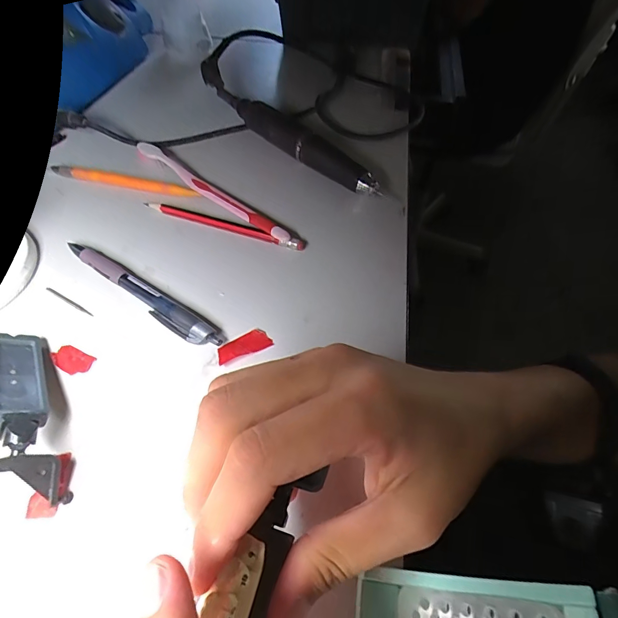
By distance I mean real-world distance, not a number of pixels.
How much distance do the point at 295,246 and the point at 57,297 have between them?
0.164 metres

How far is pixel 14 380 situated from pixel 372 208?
258 millimetres

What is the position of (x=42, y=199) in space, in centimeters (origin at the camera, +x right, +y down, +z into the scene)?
(-21.7, -8.9, 32.1)

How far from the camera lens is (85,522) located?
18.9cm

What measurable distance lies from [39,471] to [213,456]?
114 millimetres

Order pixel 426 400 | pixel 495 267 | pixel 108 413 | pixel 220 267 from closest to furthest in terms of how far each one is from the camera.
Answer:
pixel 426 400 < pixel 108 413 < pixel 220 267 < pixel 495 267

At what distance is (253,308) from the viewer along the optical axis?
0.257 metres

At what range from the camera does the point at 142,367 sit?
0.236 m

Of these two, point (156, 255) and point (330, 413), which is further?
point (156, 255)

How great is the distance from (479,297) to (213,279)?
4.661ft

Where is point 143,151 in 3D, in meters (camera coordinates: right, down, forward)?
(-0.143, -0.136, 0.340)

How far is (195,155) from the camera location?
360 millimetres

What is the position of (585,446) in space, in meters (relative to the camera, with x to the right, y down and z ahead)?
(0.168, 0.084, 0.240)

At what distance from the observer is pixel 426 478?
14.1cm

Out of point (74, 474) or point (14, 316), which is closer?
point (74, 474)

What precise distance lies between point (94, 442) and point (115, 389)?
30mm

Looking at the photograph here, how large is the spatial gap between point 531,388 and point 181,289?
0.221 m

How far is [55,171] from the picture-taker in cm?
33.5

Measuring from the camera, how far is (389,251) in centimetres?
28.7

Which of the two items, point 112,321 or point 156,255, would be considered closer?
point 112,321

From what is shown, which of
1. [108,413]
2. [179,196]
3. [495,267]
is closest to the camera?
[108,413]

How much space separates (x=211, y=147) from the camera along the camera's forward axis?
1.213ft

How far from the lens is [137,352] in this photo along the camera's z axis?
24.0 centimetres
